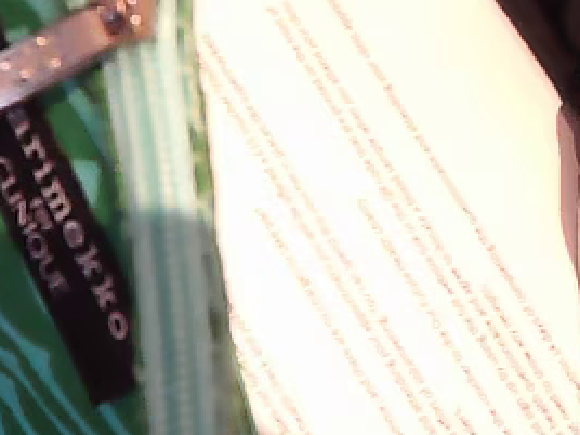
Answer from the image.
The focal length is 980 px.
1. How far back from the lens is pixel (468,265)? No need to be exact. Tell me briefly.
The distance from the camera to pixel (468,265) is 27 cm.
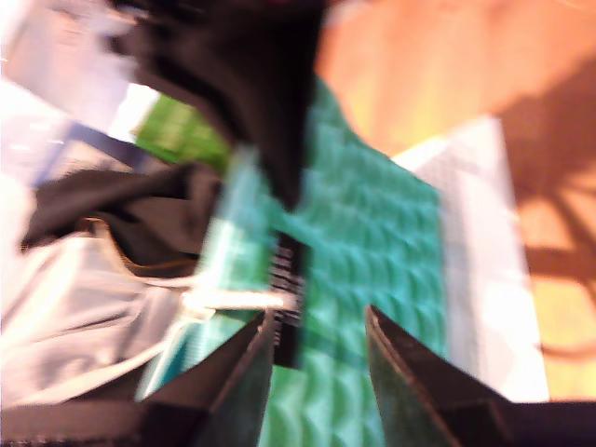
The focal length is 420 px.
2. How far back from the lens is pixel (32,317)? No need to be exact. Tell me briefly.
The distance from the camera to pixel (32,317) is 40 cm.
